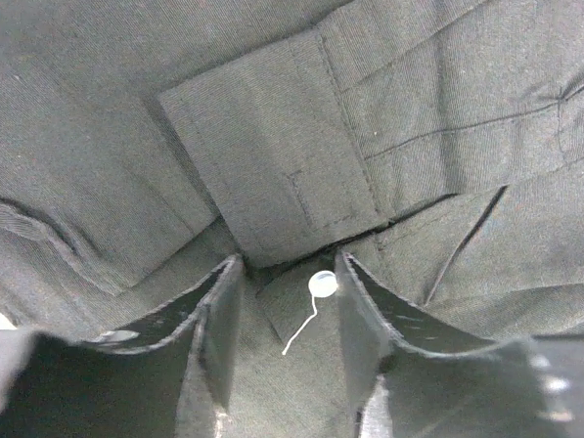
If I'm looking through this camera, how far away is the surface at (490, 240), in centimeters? around 16 centimeters
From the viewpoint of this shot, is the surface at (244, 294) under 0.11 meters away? no
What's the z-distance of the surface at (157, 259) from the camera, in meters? around 0.14 meters
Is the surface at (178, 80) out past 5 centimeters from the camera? yes
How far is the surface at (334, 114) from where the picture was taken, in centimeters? around 13 centimeters
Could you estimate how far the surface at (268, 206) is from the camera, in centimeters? around 14 centimeters
